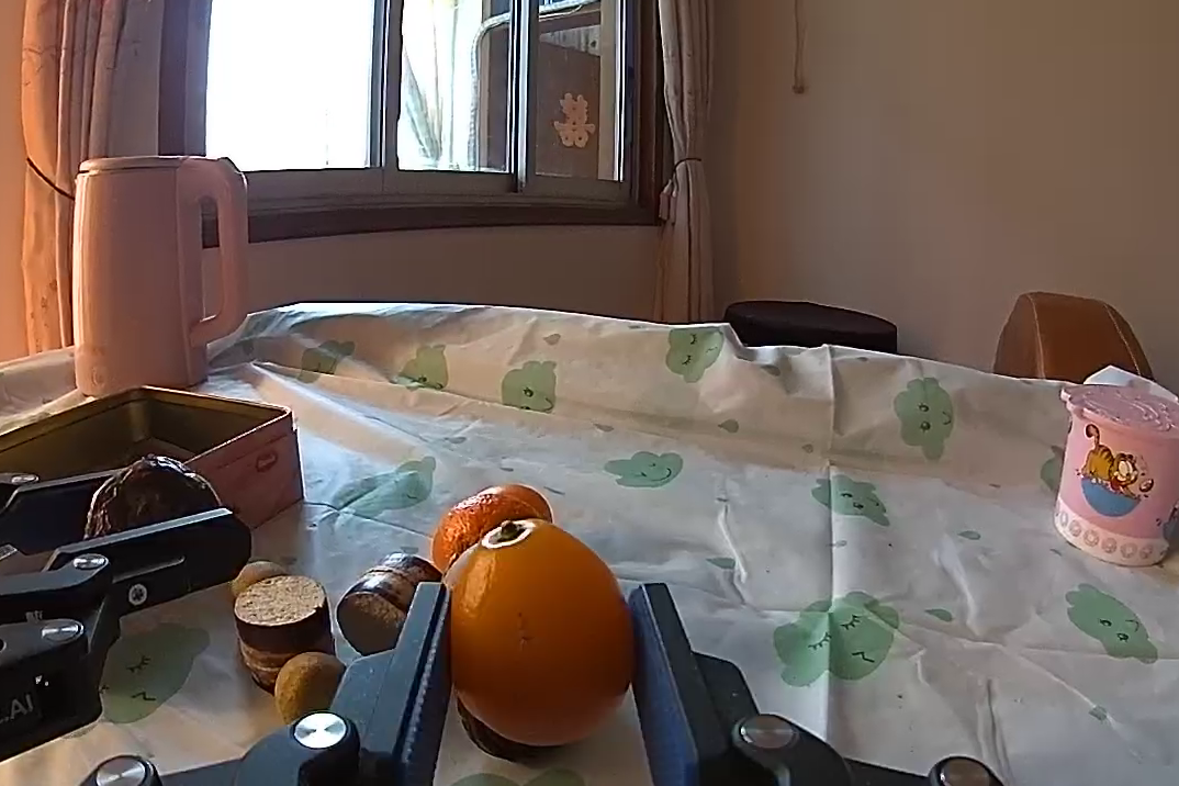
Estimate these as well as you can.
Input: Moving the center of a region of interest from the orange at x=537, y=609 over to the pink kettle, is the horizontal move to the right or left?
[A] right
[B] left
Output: B
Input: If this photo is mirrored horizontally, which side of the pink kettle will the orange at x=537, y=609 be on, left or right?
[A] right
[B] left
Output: B
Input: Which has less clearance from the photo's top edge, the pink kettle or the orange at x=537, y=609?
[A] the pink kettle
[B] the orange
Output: A
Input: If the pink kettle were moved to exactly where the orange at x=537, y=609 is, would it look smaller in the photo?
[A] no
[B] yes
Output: A
